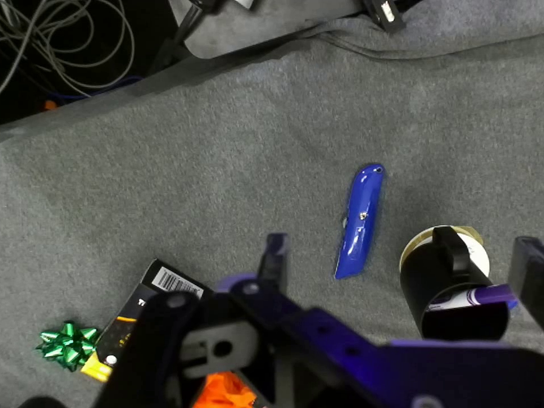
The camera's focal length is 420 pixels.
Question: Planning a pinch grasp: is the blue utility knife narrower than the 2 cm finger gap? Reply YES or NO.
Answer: NO

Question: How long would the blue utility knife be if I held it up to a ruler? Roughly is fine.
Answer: about 13 cm

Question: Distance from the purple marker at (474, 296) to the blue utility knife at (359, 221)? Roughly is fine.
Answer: about 15 cm

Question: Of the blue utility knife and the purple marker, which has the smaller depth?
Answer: the purple marker

